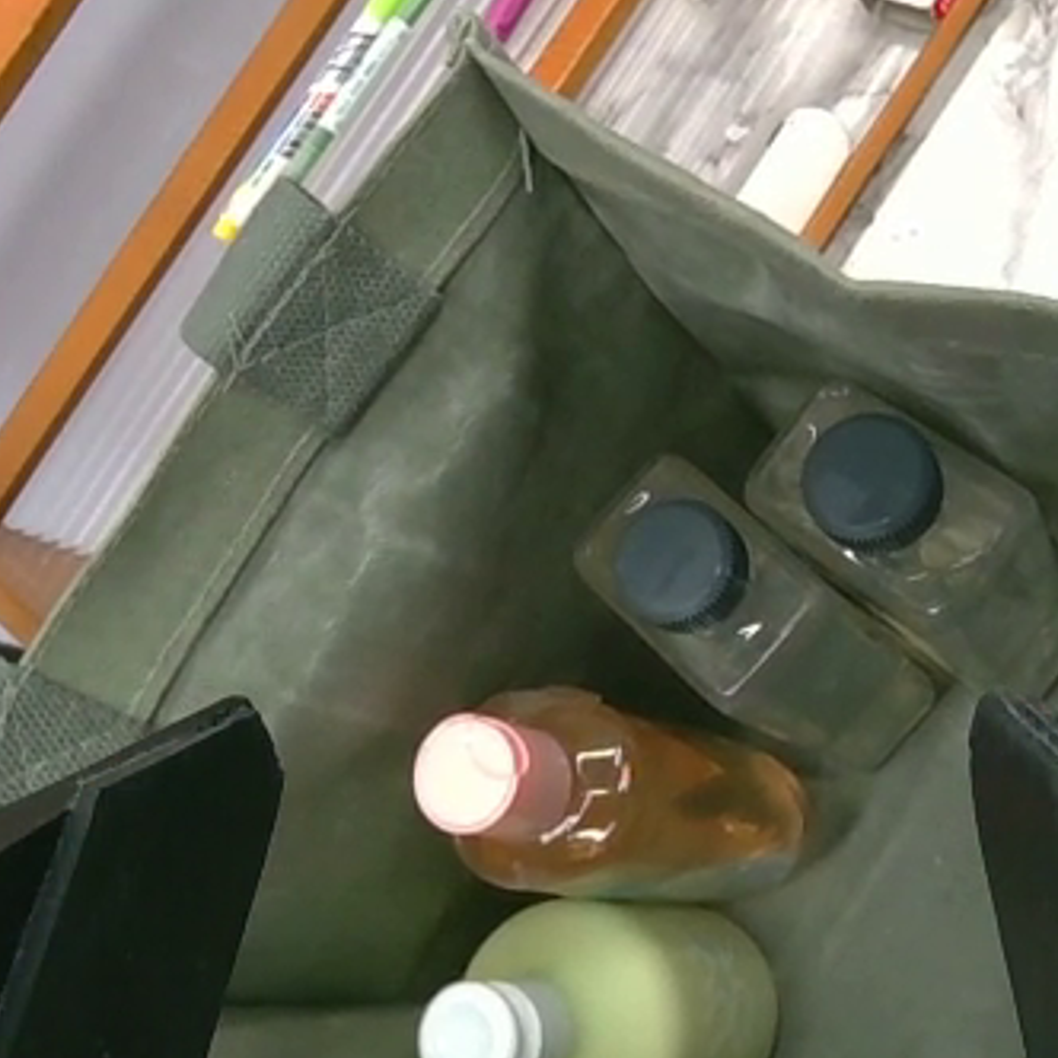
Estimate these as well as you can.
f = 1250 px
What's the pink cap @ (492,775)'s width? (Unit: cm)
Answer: 2.7
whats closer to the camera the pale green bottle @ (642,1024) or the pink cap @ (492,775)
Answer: pink cap
